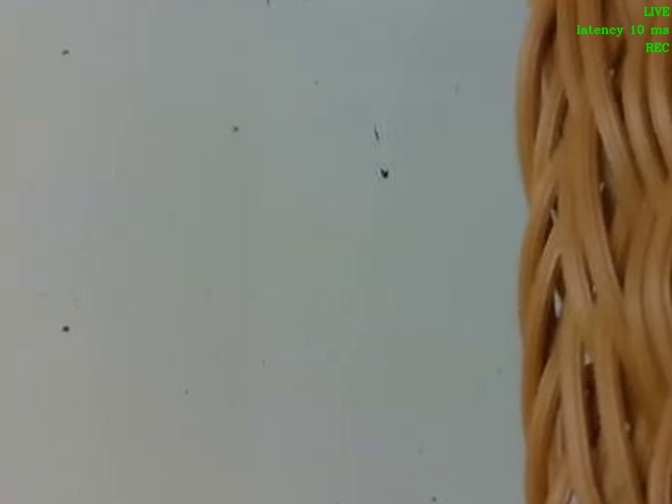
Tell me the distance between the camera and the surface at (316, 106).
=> about 31.0 cm
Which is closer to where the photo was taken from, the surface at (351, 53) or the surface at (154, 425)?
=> the surface at (154, 425)
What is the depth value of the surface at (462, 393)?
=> about 31.7 cm
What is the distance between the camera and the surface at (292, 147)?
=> about 30.5 cm
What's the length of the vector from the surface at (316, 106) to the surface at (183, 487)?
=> about 10.4 cm
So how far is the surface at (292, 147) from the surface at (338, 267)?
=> about 3.3 cm
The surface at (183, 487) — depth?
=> about 27.4 cm
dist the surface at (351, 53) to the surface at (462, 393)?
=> about 9.6 cm
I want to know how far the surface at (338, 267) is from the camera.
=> about 30.6 cm
